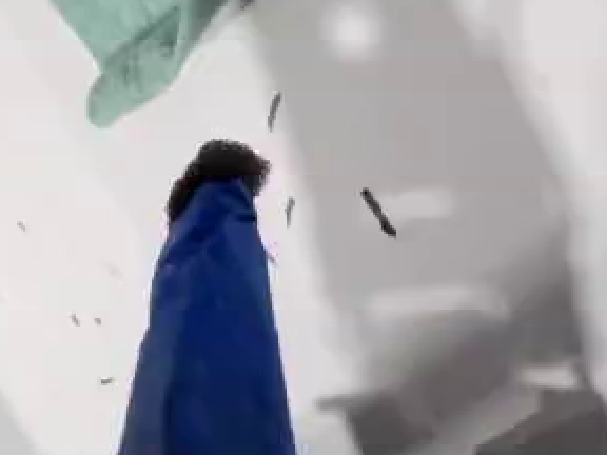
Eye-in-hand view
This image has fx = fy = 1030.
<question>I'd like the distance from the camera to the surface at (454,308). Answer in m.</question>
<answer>0.293</answer>
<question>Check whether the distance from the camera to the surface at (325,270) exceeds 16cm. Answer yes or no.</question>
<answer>Yes</answer>
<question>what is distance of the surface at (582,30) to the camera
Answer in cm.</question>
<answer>25.2</answer>
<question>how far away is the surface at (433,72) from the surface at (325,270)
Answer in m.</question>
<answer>0.066</answer>
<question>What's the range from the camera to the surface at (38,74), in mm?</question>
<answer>292</answer>
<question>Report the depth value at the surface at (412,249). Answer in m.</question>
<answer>0.288</answer>
